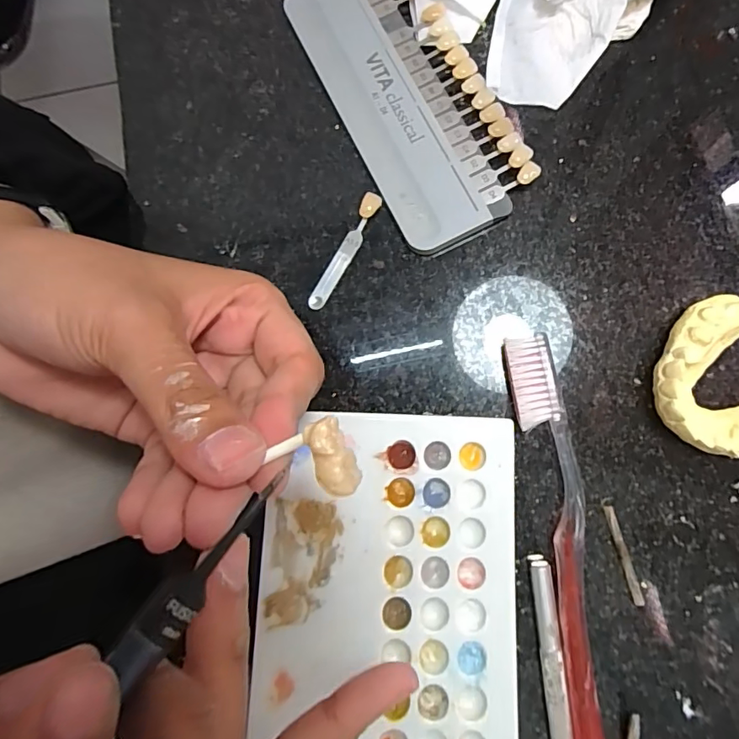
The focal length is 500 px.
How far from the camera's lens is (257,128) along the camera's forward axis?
0.230m

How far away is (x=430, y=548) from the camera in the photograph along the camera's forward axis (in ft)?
0.631

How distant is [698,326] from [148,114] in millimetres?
263

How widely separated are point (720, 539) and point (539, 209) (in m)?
0.152

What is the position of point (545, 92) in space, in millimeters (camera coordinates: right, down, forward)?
(82, -129, 206)

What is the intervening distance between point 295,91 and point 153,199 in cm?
8.3

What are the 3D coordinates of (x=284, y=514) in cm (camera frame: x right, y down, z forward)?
(-3.0, 5.2, 20.0)

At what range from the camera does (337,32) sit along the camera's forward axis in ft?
0.733

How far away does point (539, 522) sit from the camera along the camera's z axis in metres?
0.197

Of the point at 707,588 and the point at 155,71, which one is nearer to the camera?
the point at 707,588

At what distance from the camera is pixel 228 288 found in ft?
0.566

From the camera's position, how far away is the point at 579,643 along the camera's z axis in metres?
0.183

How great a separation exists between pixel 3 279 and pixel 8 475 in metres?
0.101

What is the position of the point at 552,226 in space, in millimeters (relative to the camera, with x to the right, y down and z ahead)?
(82, -64, 207)

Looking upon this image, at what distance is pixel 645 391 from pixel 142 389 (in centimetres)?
18.1

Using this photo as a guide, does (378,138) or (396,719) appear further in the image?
(378,138)

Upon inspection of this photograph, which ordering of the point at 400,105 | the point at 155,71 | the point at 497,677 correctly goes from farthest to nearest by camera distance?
the point at 155,71 → the point at 400,105 → the point at 497,677

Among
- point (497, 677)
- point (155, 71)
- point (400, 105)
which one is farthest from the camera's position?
point (155, 71)

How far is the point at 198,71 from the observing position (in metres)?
0.236

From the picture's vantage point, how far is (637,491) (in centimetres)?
19.3

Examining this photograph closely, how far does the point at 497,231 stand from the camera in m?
0.209

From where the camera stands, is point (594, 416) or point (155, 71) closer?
point (594, 416)

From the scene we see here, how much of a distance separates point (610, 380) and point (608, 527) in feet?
0.188
